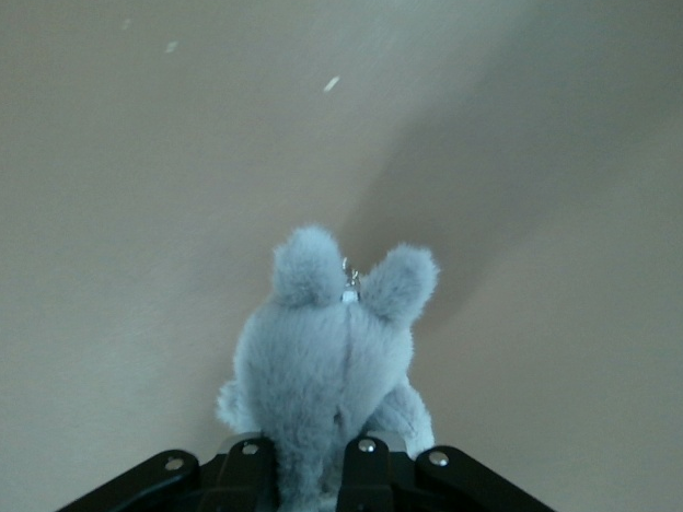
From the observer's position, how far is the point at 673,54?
8.47 inches

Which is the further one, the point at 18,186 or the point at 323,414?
the point at 18,186

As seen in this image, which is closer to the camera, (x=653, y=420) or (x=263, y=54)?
(x=263, y=54)

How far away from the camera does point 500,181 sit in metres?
0.233

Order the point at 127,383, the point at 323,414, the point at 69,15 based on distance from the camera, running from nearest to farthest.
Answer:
the point at 323,414, the point at 69,15, the point at 127,383

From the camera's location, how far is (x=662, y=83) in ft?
0.717

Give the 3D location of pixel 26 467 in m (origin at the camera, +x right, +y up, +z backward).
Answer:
(-0.208, -0.140, -0.279)

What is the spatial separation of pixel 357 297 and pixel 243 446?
0.058 m

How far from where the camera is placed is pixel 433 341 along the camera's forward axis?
10.07 inches

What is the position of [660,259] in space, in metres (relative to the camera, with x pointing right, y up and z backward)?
(0.185, -0.002, -0.241)

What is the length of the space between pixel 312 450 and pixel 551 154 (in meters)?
0.198

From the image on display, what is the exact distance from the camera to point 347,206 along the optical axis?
23.7cm

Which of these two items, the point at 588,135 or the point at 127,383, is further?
the point at 127,383

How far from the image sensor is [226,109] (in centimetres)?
22.6

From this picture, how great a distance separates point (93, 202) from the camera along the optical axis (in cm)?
23.8

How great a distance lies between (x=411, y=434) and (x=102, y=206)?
8.12 inches

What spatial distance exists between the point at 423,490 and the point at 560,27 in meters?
0.226

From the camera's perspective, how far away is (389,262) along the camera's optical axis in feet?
0.477

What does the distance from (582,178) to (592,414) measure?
150mm

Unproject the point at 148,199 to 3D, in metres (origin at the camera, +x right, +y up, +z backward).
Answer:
(-0.108, 0.032, -0.238)

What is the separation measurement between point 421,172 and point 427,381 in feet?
0.419

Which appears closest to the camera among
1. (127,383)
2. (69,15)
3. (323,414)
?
(323,414)

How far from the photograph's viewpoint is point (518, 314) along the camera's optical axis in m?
0.251
